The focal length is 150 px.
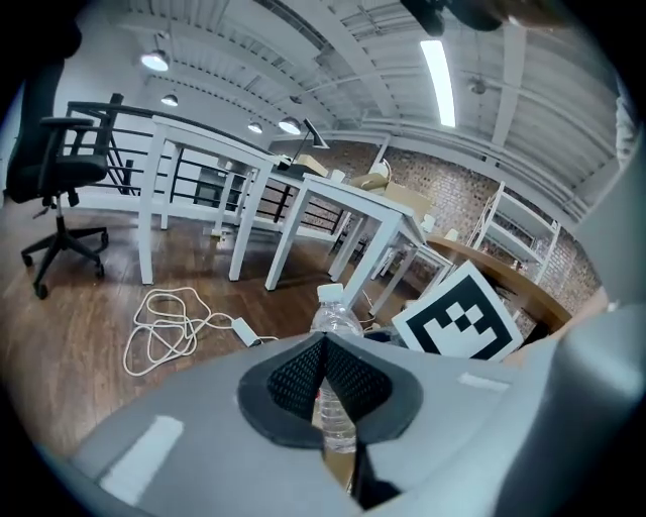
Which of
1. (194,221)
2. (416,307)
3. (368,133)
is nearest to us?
(416,307)

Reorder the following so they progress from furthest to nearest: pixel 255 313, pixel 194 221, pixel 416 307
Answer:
pixel 194 221 → pixel 255 313 → pixel 416 307

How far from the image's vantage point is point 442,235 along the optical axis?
197.0 cm

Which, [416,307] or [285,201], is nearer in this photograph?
[416,307]

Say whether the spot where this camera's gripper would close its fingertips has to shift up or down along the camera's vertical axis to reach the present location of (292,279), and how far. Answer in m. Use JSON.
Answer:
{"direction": "down", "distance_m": 0.118}

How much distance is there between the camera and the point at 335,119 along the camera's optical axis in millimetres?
3053

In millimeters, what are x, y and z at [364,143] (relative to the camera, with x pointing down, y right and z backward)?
(-2492, 977, -2768)

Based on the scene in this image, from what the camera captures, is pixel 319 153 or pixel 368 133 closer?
pixel 368 133

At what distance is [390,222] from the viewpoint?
467mm

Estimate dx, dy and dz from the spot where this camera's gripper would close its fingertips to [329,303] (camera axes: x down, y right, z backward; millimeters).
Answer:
(1, 3, -66)

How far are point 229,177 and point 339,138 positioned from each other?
3314mm

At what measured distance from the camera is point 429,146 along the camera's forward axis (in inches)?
77.28

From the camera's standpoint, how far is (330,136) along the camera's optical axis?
3.34 meters

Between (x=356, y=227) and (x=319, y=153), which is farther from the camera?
(x=319, y=153)

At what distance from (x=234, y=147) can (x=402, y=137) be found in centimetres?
320.5

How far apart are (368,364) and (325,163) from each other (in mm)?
4182

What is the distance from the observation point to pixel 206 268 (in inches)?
33.47

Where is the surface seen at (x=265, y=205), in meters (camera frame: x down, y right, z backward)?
(-0.818, -0.837, -2.208)

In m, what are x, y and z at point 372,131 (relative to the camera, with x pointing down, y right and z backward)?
(-2.637, 1.103, -2.518)

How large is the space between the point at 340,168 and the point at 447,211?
238.9 centimetres

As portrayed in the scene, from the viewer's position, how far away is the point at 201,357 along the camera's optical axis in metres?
0.42

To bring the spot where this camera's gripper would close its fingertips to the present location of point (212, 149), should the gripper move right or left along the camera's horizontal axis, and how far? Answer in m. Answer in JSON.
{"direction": "left", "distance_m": 0.445}

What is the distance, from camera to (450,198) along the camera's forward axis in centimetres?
185.8

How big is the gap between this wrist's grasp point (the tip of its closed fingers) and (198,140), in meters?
0.76

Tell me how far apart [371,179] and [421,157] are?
100.93 inches

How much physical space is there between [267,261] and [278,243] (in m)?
0.49

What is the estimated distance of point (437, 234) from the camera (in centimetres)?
201.7
